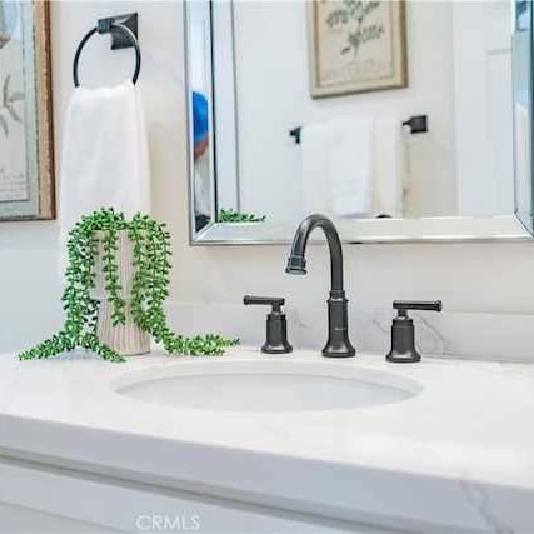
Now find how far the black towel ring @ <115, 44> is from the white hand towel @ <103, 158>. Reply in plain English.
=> Looks like 0.23 m.
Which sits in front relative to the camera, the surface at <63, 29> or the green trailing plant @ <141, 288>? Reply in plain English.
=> The green trailing plant @ <141, 288> is closest.
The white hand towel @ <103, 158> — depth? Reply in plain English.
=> Close to 1.96 m.
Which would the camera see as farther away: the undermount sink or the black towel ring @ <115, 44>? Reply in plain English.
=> The more distant is the black towel ring.
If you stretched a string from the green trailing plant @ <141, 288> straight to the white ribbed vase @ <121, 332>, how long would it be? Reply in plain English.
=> Around 0.08 m, point to point.
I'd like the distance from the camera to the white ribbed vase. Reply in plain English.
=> About 1.80 m.
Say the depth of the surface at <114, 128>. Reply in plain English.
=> The surface at <114, 128> sits about 1.95 m away.
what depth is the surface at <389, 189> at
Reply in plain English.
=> 1.80 m, roughly.
